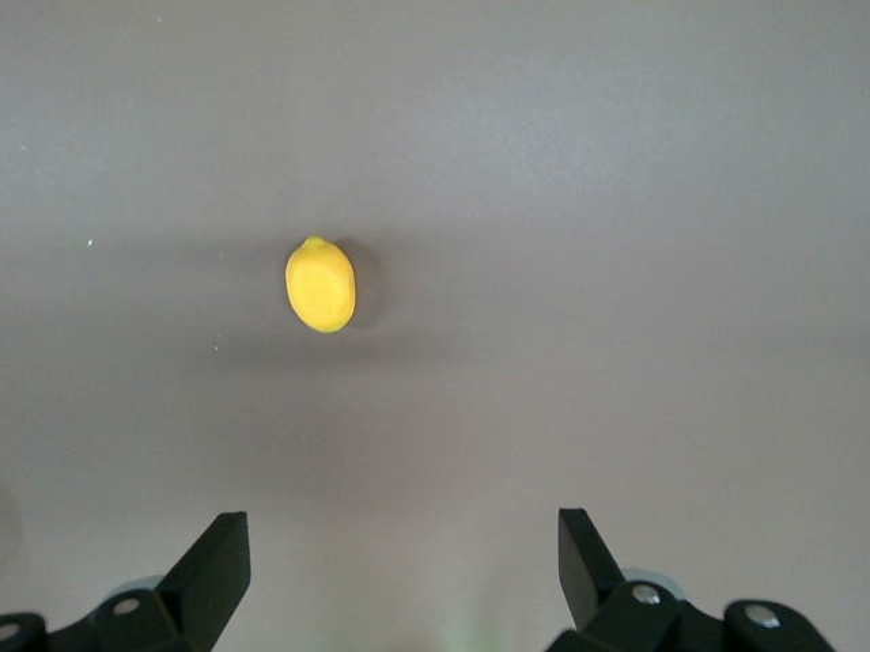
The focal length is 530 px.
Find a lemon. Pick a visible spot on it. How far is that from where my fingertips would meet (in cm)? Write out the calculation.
Where the fingertips would meet: at (403, 519), depth ~ 16.4 cm
Lemon: at (321, 288), depth ~ 47.3 cm
Ahead = object depth - fingertip depth = 47.3 - 16.4 = 30.9 cm
Right of the fingertips ~ -9.4 cm
Down from the fingertips ~ -9.5 cm
Distance = sqrt(ahead**2 + right**2 + down**2) = sqrt(30.9**2 + (-9.4)**2 + (-9.5)**2) = 33.7 cm
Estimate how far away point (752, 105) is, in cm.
47.6
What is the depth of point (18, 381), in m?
0.561
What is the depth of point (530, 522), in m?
0.594
